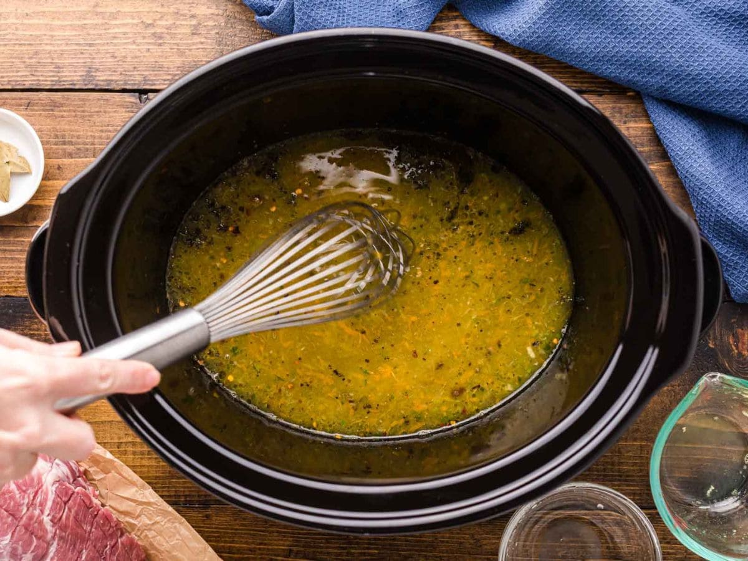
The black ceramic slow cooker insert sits 0.562 m from the camera.
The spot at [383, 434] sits 0.606 m from the camera.
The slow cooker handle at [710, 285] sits 0.527 m from the camera.
